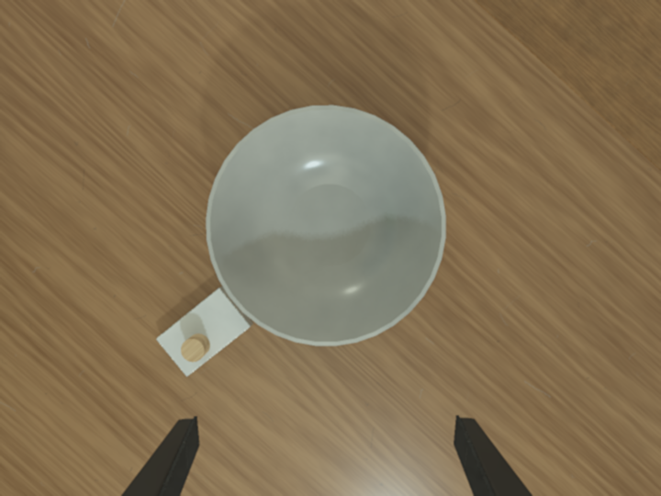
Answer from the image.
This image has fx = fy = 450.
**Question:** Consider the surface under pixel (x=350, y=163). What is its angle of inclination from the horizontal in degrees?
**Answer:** 37 degrees.

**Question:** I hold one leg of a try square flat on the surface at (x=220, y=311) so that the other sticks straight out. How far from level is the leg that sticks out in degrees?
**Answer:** 90 degrees.

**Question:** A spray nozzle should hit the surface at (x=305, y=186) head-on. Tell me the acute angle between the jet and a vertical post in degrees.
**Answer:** 10 degrees.

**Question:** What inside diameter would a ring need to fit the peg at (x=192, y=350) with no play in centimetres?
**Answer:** 2 cm.

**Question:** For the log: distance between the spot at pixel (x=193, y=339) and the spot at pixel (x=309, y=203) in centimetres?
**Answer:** 15 cm.

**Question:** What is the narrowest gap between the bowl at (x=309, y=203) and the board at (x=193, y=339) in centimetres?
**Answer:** 4 cm.

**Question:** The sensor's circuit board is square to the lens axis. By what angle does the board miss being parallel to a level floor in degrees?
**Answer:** 6 degrees.

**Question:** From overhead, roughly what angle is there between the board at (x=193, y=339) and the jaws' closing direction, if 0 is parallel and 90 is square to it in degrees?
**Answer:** 39 degrees.

